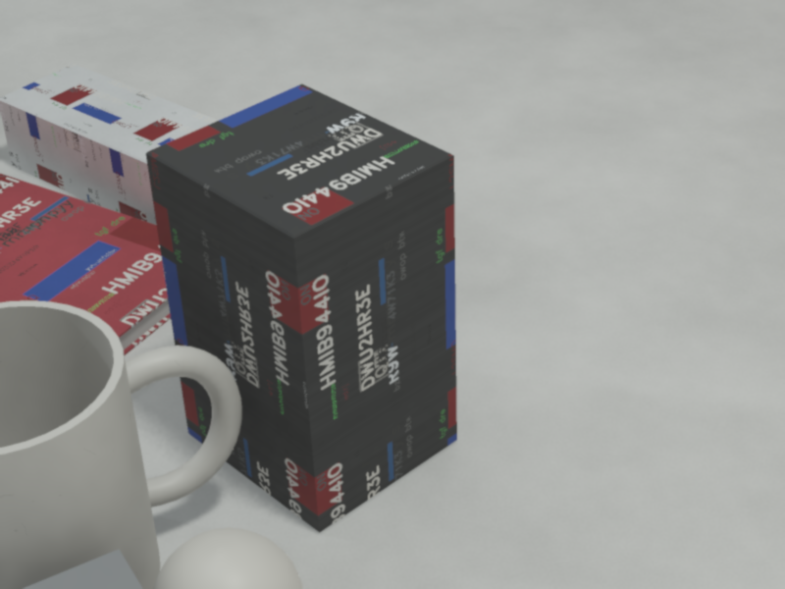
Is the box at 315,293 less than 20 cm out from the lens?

nope

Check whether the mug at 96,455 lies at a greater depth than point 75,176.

nope

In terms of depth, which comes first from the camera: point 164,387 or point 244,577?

point 244,577

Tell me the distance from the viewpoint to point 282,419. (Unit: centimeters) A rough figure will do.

about 47 cm

